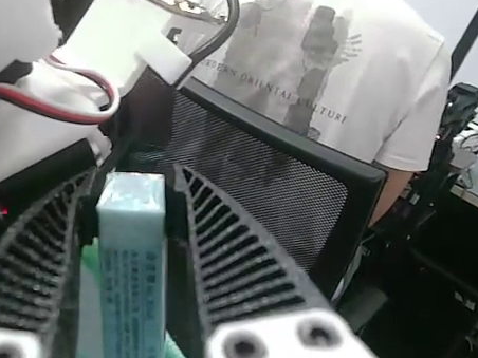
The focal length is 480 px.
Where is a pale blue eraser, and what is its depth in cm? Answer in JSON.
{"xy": [145, 274], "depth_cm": 12.1}
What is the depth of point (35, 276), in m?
0.091
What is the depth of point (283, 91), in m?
0.791
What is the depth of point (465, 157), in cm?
123.3
